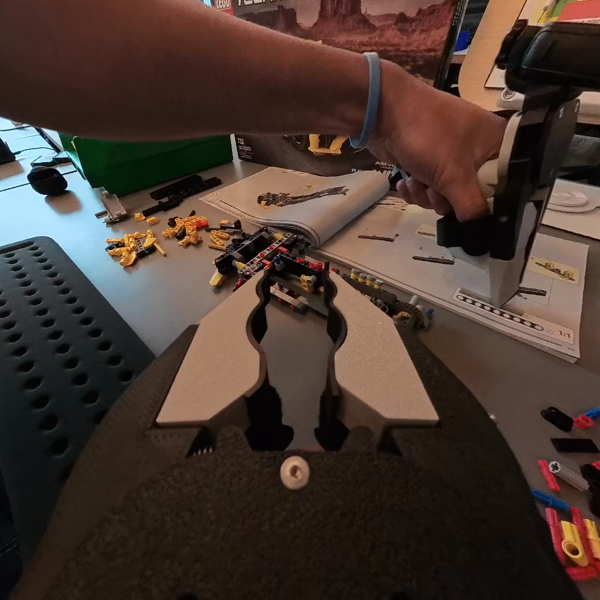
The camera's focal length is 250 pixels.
Measured from the camera, pixel (266, 5) is 0.373 meters away.
Seen from the camera, pixel (174, 283) lies at a depth of 0.298 meters.
The distance from the camera to pixel (295, 432) is 0.179 meters.
Depth comparison of pixel (296, 129) and pixel (134, 317): the farther is pixel (134, 317).
The distance between the lens and pixel (501, 75) is 0.301 meters.
From the viewpoint of this photo, pixel (21, 114) is 0.165 meters away.
The distance of pixel (21, 114) from pixel (296, 129) is about 0.185 meters.
Pixel (266, 5) lies at a distance from pixel (174, 283) of about 0.435 meters.
